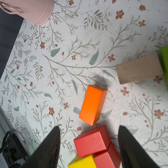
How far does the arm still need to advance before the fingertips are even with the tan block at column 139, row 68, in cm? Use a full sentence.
Only counting the approach direction, the tan block at column 139, row 68 is forward of the fingertip plane by 7.9 cm.
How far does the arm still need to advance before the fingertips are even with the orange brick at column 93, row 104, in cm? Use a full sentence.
Only counting the approach direction, the orange brick at column 93, row 104 is forward of the fingertip plane by 7.7 cm.
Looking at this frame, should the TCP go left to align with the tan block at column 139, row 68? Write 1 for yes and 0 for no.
0
